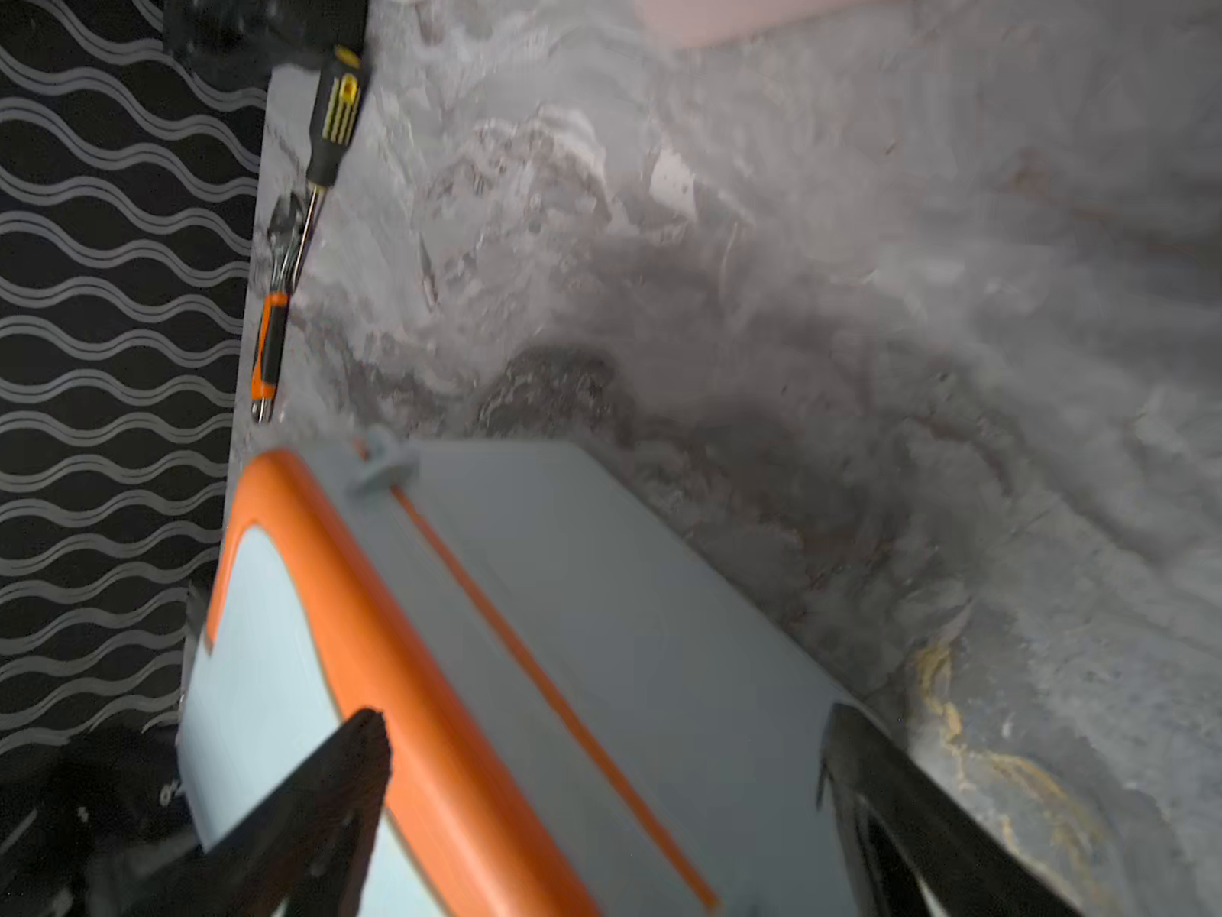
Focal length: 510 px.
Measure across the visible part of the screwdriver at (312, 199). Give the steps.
Physical size ≈ 30.6 cm
Edge pixels: (257, 421), (350, 50)
Apparent size = sqrt((350 - 257)^2 + (421 - 50)^2) = 382 px
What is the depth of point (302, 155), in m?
0.44
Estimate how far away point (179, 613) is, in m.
0.63
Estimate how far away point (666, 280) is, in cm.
24.4
